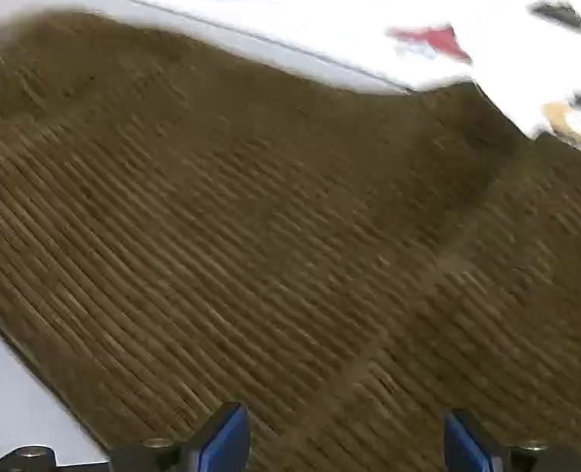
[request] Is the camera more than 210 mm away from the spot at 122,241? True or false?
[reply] True
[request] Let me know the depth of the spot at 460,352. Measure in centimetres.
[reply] 21.5 cm
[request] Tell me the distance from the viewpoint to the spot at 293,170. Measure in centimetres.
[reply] 30.3 cm
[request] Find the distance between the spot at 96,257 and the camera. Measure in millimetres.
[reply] 269 mm
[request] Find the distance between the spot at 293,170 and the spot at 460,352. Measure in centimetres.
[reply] 13.5 cm
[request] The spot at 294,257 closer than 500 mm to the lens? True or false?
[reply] True
